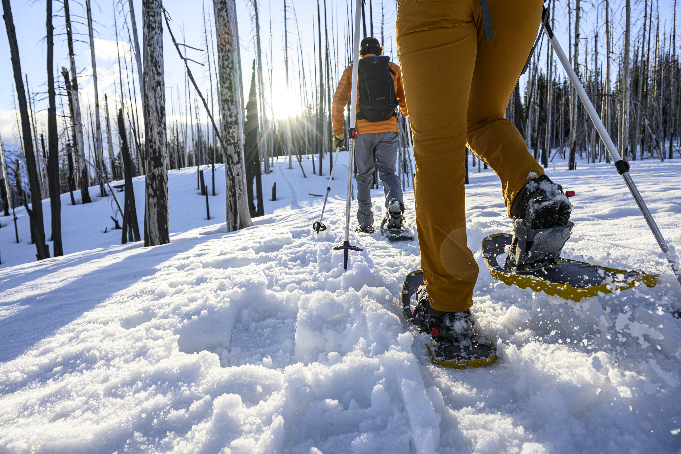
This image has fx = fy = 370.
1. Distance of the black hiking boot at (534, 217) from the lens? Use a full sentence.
From the lens, the black hiking boot at (534, 217) is about 1.25 m away.
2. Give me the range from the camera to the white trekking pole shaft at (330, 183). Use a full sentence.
The white trekking pole shaft at (330, 183) has a depth from the camera of 3.29 m.
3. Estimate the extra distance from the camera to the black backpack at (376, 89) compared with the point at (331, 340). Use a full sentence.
How much farther the black backpack at (376, 89) is than the point at (331, 340) from the camera: 1.65 m.
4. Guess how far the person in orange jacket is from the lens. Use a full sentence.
The person in orange jacket lies at roughly 3.12 m from the camera.
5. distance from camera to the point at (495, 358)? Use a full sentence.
Relative to the camera, the point at (495, 358) sits at a depth of 1.21 m.
